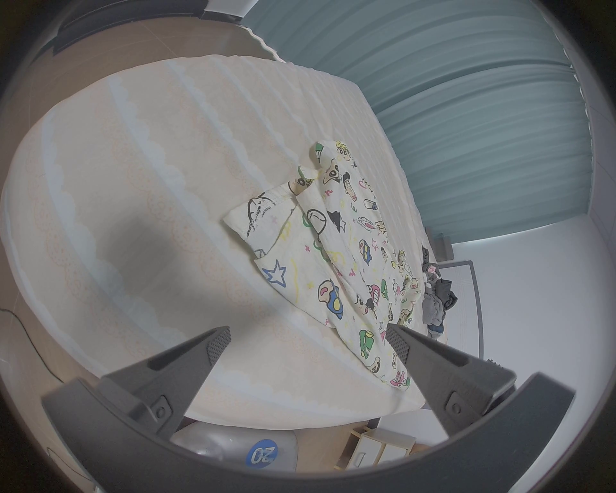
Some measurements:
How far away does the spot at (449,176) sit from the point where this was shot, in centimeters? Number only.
117.2
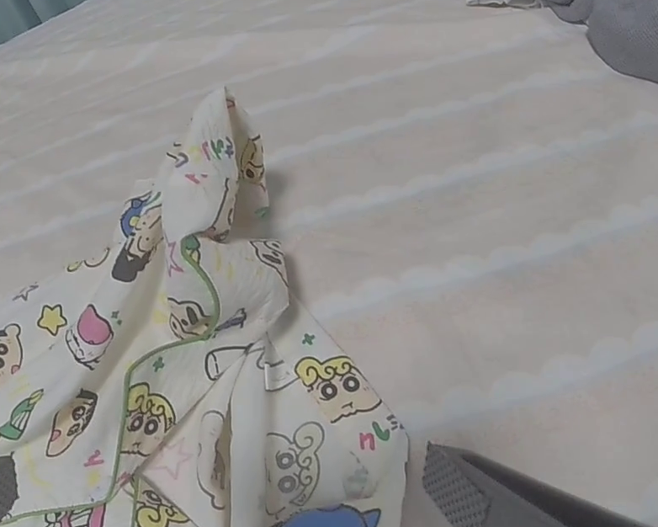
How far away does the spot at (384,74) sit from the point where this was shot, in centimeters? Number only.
41.4
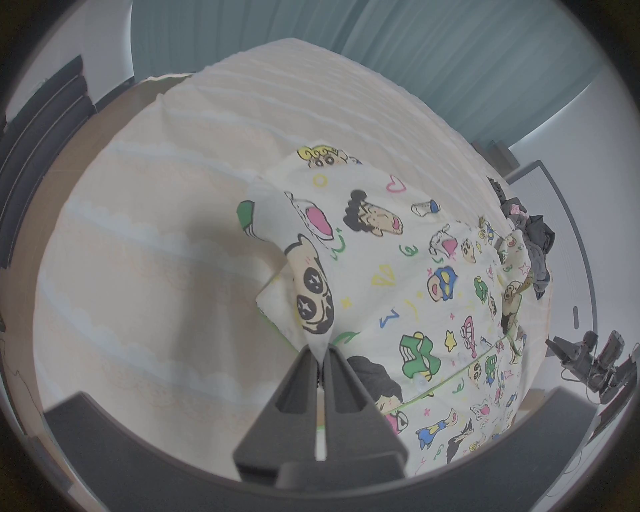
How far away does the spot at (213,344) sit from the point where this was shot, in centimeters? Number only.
8.6
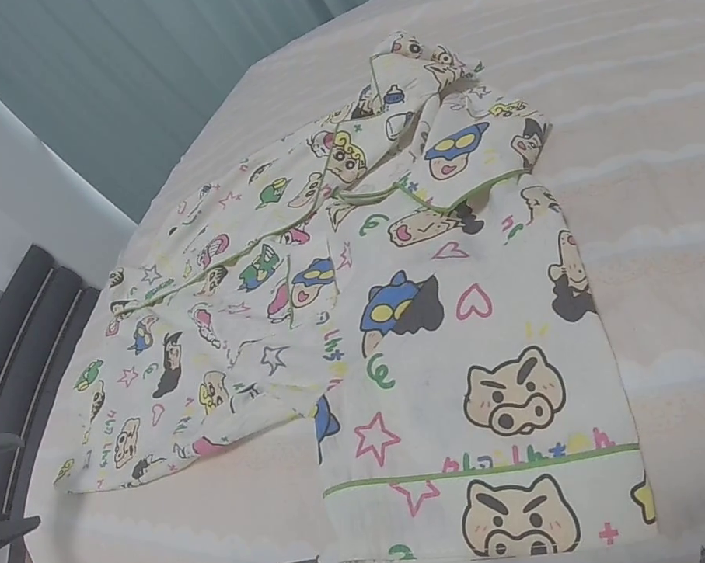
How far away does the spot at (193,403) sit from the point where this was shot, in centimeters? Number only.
31.7
